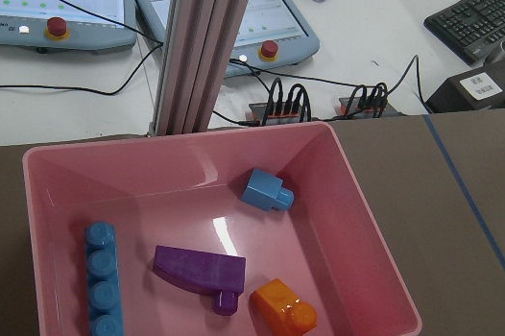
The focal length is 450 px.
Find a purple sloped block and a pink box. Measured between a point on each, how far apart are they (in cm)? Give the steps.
Purple sloped block: at (209, 274), depth ≈ 45.7 cm
Pink box: at (169, 190), depth ≈ 53.0 cm
Difference in the image plane ≈ 10.0 cm
Depth difference = 53.0 - 45.7 = 7.3 cm
Total distance = √(difference in the image plane² + depth difference²) = √(10.0² + 7.3²) = 12.4 cm
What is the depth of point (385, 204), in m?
0.60
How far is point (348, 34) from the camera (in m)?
0.93
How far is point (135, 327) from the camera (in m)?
0.45
